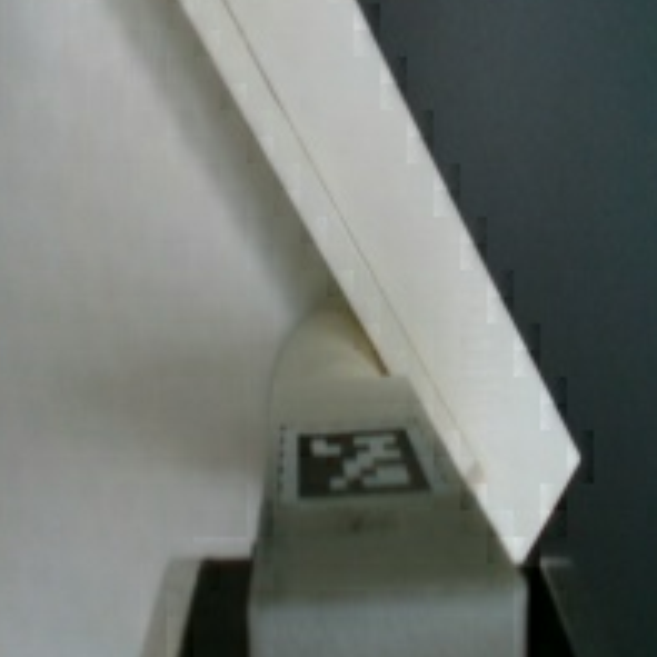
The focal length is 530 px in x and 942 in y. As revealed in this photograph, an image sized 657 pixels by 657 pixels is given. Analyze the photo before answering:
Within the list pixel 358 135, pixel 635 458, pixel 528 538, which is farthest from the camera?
pixel 635 458

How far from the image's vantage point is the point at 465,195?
0.503 feet

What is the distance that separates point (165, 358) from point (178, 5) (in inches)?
2.08

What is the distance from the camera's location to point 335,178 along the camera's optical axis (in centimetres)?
11.8

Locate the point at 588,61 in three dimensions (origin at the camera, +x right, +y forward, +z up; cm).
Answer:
(7.5, 15.2, 4.4)

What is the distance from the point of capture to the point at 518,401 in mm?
135

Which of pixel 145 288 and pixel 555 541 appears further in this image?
pixel 555 541

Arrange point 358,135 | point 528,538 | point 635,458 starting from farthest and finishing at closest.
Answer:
point 635,458
point 528,538
point 358,135

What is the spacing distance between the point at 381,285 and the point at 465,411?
0.03 m

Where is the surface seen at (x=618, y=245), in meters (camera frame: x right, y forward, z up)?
(0.090, 0.164, 0.015)

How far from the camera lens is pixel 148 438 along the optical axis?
0.15 meters

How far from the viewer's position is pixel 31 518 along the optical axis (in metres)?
0.15

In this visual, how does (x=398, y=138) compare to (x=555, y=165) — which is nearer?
(x=398, y=138)

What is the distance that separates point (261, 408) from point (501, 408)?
66mm

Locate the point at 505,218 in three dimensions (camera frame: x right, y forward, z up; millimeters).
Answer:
(53, 157, 18)

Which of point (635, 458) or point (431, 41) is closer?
point (431, 41)

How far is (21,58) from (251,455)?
0.08 m

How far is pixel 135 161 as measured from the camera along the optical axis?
136 millimetres

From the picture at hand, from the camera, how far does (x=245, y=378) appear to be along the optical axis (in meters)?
0.15

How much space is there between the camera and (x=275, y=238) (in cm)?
14.4

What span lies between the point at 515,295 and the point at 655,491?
0.231 ft

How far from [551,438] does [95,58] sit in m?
0.13

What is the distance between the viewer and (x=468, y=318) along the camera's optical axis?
12.8 centimetres
